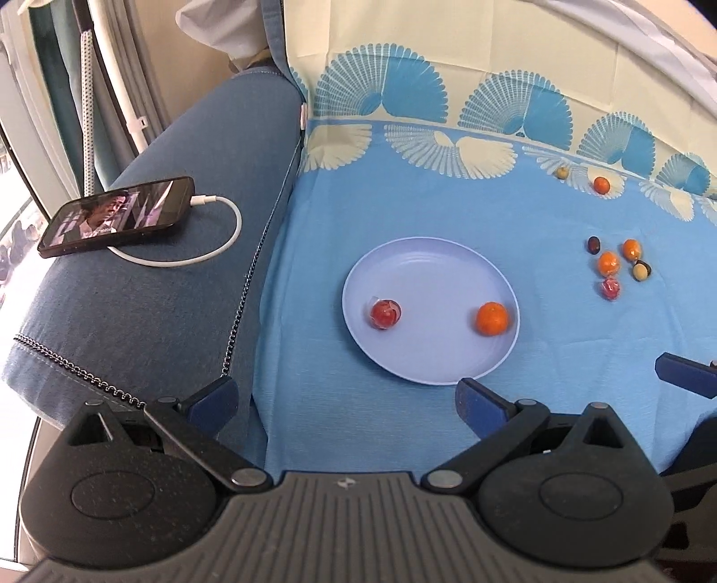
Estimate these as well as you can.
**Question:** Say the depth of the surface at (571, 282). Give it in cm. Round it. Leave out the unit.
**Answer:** 39

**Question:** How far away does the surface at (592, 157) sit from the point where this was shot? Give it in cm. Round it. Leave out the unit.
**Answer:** 58

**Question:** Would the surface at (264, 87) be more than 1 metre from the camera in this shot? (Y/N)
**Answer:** N

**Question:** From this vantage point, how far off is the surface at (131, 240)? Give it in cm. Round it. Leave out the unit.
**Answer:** 23

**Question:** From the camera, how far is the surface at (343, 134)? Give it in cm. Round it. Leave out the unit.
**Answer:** 61

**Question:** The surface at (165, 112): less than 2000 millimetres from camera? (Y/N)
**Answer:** Y

